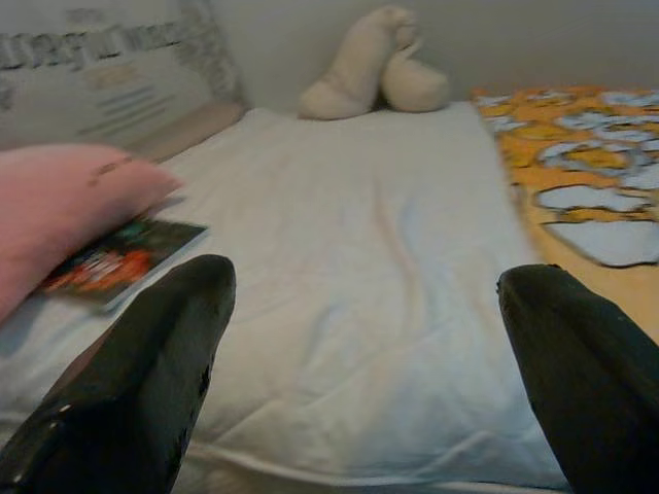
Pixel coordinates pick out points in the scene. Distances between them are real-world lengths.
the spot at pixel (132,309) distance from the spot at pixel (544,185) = 27.5 inches
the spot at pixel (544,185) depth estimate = 25.9 inches
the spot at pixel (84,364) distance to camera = 2.4 inches
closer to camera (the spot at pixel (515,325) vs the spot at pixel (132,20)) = The spot at pixel (515,325)
